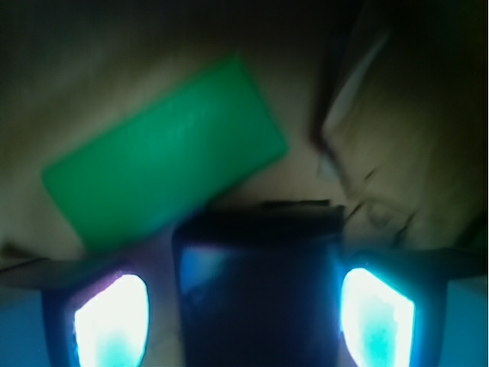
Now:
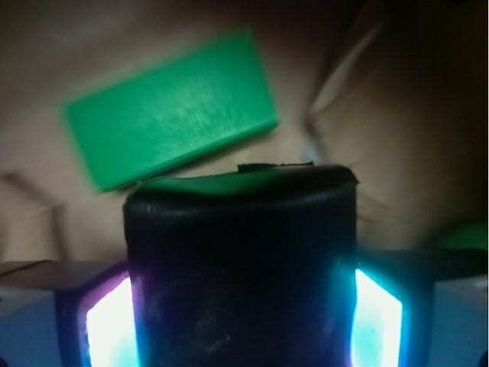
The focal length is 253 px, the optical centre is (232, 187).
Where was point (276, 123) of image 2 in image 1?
[285, 149]
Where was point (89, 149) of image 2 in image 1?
[83, 214]
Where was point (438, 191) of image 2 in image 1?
[465, 184]
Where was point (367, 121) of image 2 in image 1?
[383, 123]
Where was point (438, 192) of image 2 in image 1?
[464, 185]
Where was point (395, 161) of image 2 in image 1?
[417, 161]
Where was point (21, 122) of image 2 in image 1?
[5, 187]
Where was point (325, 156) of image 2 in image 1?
[341, 169]
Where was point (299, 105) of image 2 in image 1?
[306, 117]
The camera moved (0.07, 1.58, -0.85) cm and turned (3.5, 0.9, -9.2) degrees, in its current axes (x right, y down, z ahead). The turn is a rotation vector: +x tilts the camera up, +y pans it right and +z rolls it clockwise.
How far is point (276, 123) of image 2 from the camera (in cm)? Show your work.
In image 1: (285, 149)
Lens distortion: small
With the camera's turn undone = (285, 149) rotated by (-3.5, -0.9, 9.2) degrees = (285, 173)
Shift in y = 173 - 123 = 50 px
Pixels from centre = 173 - 187 = -14 px
Depth = (focal length × move down - pixels from centre × move ahead) / shift = (253 × 1.58 - (-14) × (-0.85)) / 50 = (399.74 - 11.9) / 50 = 387.84 / 50 = 7.8 cm
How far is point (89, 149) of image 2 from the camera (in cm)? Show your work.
In image 1: (83, 214)
Lens distortion: small
With the camera's turn undone = (83, 214) rotated by (-3.5, -0.9, 9.2) degrees = (73, 205)
Shift in y = 205 - 149 = 56 px
Pixels from centre = 205 - 187 = 18 px
Depth = (focal length × move down - pixels from centre × move ahead) / shift = (253 × 1.58 - 18 × (-0.85)) / 56 = (399.74 - (-15.3)) / 56 = 415.04 / 56 = 7.4 cm
